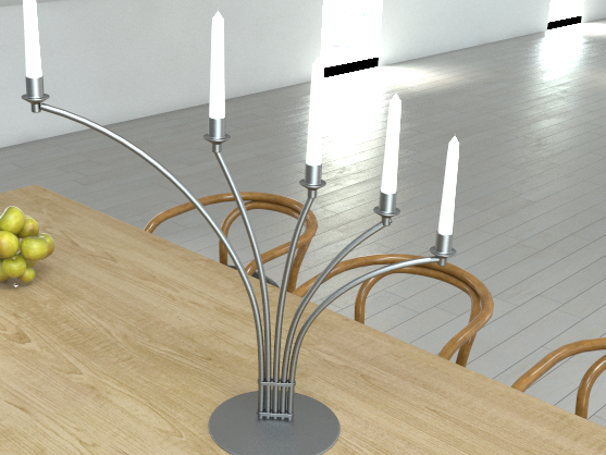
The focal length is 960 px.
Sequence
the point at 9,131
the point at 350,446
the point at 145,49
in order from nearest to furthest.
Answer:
the point at 350,446, the point at 9,131, the point at 145,49

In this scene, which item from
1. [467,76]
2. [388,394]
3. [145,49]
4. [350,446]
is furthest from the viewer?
[467,76]

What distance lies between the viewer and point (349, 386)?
2090 mm

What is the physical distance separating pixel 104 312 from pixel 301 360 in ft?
1.73

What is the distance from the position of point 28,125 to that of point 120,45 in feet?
2.96

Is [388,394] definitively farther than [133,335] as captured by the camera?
No

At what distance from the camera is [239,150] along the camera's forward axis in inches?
253

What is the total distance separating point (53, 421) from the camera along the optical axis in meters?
1.91

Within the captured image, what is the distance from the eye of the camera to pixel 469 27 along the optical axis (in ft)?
33.2

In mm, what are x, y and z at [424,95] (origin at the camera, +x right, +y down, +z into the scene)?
(1017, -1106, 8112)

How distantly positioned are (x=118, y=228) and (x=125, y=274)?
35cm

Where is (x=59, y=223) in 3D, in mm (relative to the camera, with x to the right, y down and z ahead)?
(-741, -12, 2907)

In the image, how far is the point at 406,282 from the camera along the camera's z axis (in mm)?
4553

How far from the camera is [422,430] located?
6.38ft

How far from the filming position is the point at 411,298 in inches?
173

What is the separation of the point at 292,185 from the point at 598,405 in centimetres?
264

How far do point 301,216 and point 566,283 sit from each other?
10.3 feet

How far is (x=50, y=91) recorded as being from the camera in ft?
21.2

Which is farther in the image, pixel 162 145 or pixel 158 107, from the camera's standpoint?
pixel 158 107

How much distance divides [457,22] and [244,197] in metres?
7.00

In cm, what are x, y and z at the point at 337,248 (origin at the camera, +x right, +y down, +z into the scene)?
(18, 11, 491)

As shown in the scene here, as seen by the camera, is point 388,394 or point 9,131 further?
point 9,131

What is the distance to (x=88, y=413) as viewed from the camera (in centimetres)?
195
